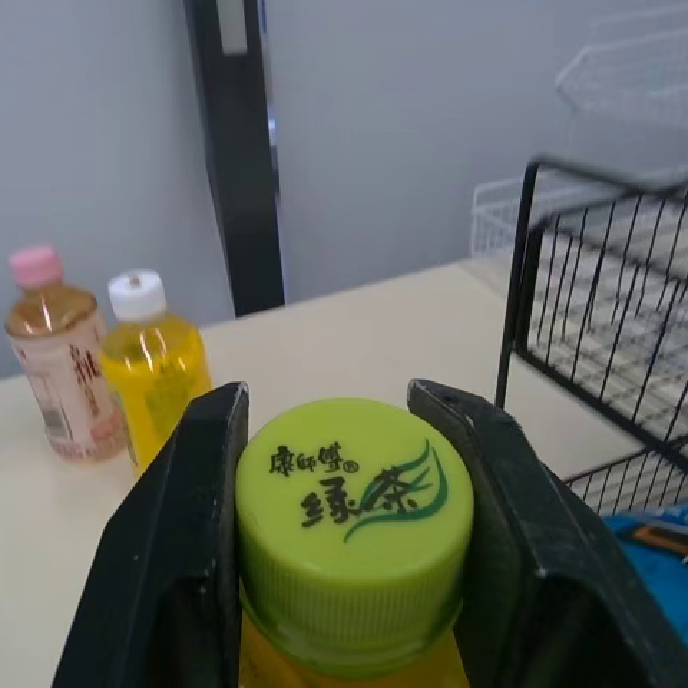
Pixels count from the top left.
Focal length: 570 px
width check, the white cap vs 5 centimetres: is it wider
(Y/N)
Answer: N
